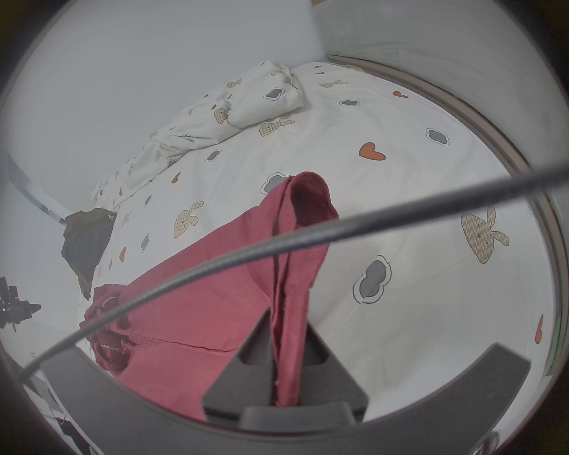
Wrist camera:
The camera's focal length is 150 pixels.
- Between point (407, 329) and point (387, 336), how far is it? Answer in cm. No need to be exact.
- Approximately 2 cm
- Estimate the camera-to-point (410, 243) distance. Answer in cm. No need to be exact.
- Approximately 12 cm
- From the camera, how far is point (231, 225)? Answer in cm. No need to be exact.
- Approximately 19 cm
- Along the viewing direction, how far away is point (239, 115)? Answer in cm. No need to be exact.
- Approximately 30 cm
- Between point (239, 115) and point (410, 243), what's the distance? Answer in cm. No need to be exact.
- Approximately 40 cm
